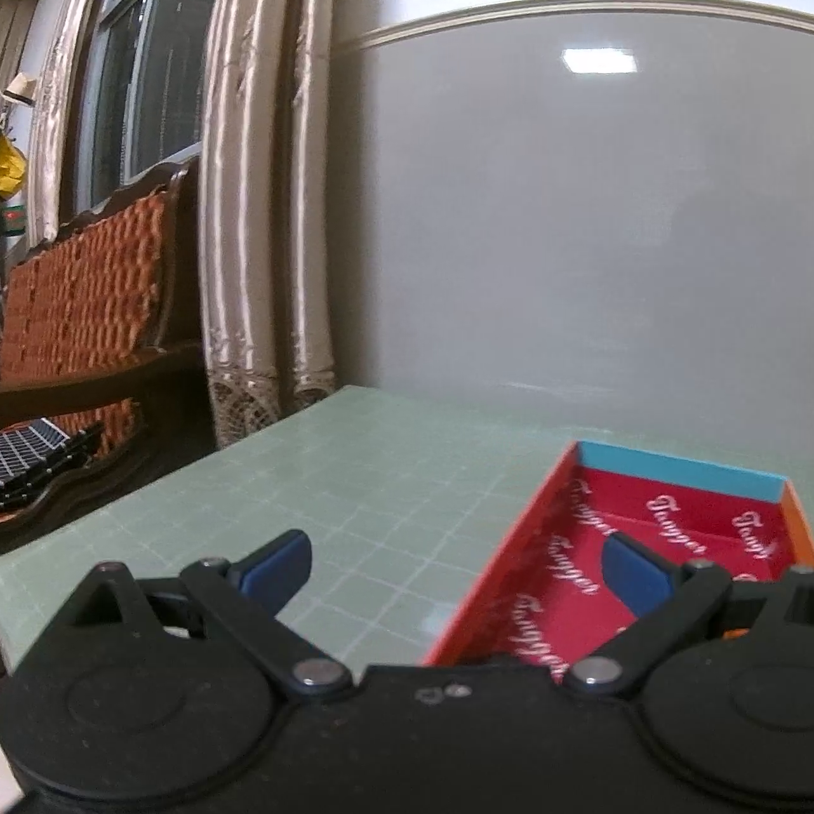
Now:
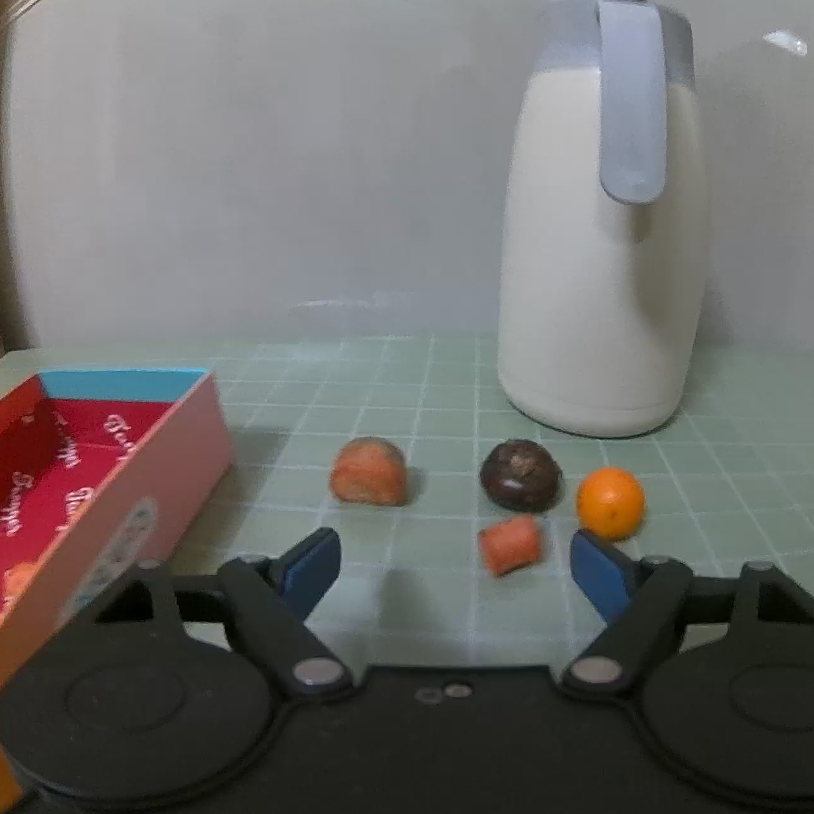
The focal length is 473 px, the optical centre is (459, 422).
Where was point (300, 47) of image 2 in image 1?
[733, 192]
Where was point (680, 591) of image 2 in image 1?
on the gripper
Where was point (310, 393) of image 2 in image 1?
hidden
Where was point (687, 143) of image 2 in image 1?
out of view
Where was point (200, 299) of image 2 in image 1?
[612, 391]
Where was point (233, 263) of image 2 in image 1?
[654, 368]
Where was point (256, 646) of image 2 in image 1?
on the gripper
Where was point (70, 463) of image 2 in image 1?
[604, 531]
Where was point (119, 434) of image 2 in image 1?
[661, 513]
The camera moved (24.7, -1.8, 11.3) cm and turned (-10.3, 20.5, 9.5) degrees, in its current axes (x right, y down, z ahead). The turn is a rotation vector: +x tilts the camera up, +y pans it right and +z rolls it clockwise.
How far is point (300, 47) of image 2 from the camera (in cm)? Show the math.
Same point in image 1: (733, 192)
Lens distortion: too large to triangulate
Depth ≈ 31.6 cm
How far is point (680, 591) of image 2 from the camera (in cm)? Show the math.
Same point in image 1: it moves with the camera, so can't triangulate
Depth ≈ 8.2 cm
